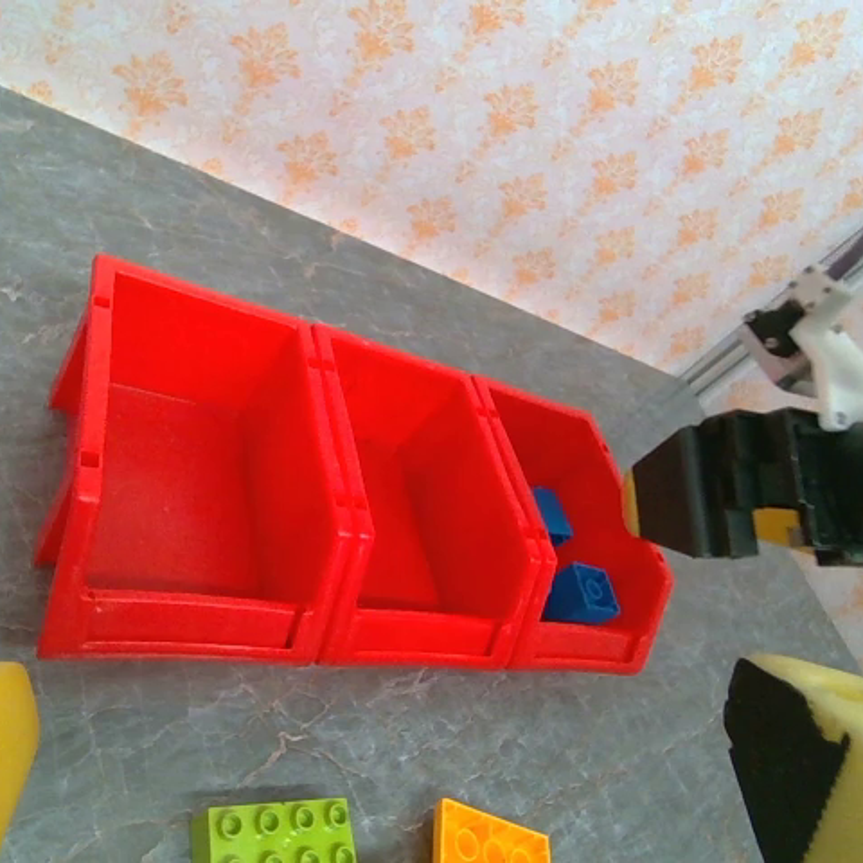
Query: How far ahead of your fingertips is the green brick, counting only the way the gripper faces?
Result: About 4 in.
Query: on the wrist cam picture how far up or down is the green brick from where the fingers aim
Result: Moving 7 in down aligns it.
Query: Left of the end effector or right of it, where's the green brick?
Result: Left for the green brick.
